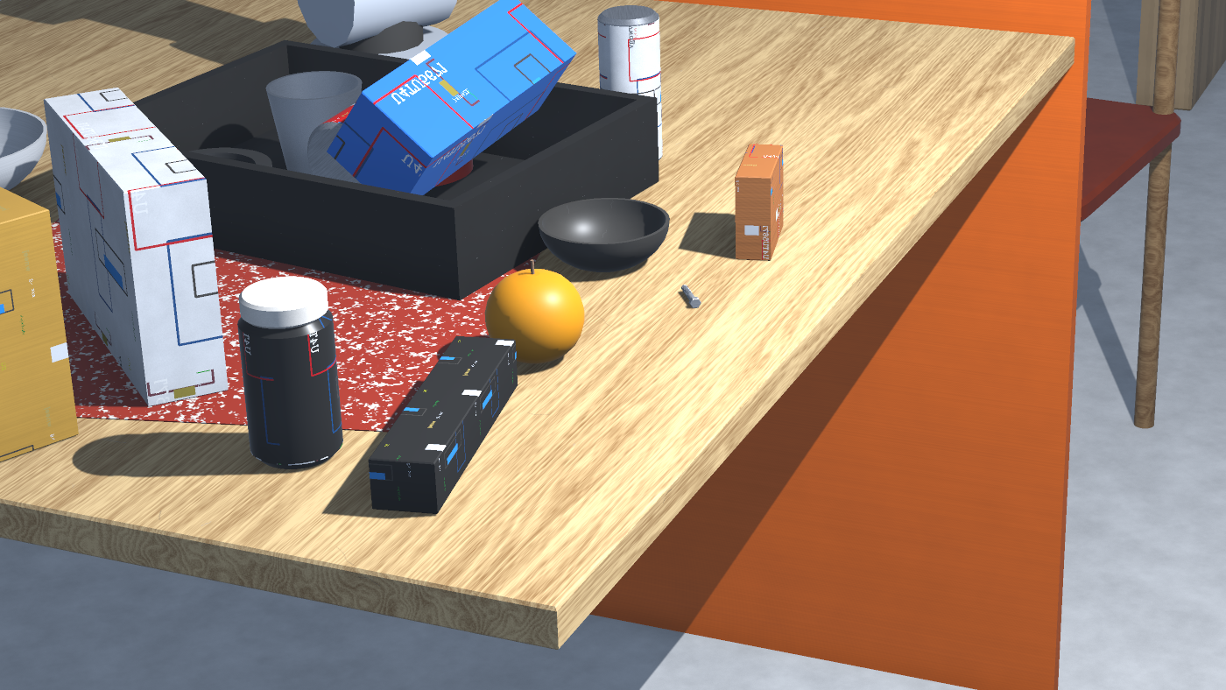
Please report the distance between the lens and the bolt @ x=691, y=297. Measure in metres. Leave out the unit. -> 1.83
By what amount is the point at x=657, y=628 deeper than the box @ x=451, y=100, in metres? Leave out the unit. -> 1.01
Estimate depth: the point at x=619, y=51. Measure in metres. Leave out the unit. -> 2.07
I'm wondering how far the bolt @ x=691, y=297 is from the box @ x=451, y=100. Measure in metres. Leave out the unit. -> 0.26
